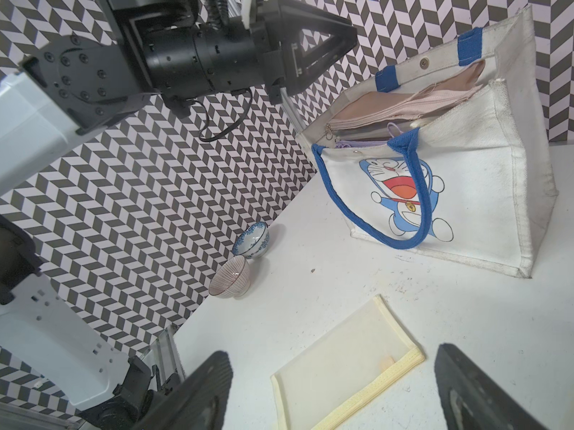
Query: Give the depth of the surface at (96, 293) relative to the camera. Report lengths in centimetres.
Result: 61.7 centimetres
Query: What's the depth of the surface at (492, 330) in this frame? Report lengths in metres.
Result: 0.251 metres
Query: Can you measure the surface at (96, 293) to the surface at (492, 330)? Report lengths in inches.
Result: 30.6 inches
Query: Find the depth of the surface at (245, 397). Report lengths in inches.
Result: 15.5 inches
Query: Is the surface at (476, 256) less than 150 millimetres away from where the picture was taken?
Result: no
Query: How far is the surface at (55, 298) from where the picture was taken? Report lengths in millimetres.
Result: 390 millimetres
